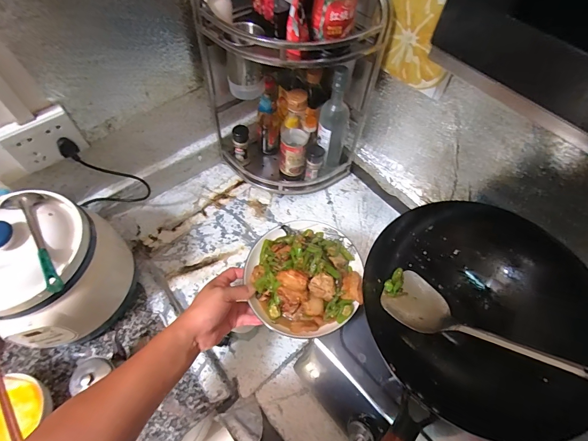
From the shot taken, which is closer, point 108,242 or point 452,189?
point 108,242

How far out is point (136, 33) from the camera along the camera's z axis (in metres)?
0.55

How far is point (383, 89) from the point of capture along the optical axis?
2.197ft

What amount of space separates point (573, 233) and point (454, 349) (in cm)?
28.9

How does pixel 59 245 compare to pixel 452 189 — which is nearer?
pixel 59 245

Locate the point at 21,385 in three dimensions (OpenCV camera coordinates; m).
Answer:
(-0.457, 0.277, 0.561)

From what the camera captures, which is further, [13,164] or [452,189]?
[452,189]

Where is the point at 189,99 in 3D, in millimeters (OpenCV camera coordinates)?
(-220, -255, 702)

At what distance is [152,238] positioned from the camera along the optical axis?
29.69 inches

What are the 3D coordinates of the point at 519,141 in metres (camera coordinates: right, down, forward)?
(0.349, -0.122, 0.517)

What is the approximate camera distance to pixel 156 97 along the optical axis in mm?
658

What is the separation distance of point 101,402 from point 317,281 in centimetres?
29.1

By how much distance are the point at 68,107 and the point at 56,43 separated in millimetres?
106

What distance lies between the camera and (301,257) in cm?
49.6

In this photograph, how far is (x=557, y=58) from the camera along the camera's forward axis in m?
0.67

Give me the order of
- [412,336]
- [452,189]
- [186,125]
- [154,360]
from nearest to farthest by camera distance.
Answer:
[154,360], [412,336], [452,189], [186,125]

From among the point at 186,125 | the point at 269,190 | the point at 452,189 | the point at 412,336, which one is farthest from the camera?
the point at 269,190

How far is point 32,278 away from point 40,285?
0.01 meters

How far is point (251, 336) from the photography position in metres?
0.66

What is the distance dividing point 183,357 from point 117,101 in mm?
475

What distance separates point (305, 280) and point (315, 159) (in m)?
0.38

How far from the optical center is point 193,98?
0.71 meters

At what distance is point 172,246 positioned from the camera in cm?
75.1
